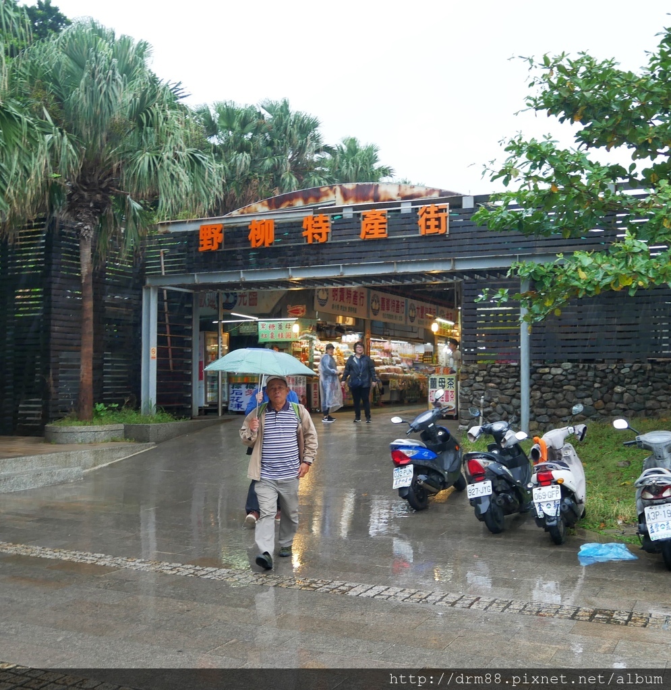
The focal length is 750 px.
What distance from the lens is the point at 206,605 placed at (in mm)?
5434

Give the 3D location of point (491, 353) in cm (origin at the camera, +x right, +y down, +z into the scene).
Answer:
(280, 15, 1352)

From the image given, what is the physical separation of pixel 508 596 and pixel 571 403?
7.89 meters

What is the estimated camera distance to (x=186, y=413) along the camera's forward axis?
16.8 metres

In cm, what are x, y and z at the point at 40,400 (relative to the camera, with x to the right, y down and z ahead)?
(-566, 107, 1446)

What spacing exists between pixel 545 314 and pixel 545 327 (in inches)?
164

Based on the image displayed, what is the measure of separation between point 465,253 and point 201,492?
20.8 ft

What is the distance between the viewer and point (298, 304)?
60.9 feet

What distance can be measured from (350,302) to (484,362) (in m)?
6.95

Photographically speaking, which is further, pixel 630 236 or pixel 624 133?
pixel 624 133

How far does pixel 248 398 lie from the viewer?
58.0 feet

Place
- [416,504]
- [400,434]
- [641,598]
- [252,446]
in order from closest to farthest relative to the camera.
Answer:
[641,598] → [252,446] → [416,504] → [400,434]

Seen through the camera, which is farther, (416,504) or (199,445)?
(199,445)

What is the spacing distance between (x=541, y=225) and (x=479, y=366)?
13.5 ft

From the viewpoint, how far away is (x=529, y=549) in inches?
275

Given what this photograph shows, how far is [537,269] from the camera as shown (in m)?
8.92

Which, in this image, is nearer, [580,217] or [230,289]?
[580,217]

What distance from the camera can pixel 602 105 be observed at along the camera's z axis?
9289mm

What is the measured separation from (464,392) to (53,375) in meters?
7.74

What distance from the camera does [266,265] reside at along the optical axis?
588 inches

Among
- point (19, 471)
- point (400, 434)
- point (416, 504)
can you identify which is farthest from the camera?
point (400, 434)

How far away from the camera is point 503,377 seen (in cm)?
1338

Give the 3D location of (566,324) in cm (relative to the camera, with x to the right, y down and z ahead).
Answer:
(399, -35, 1301)
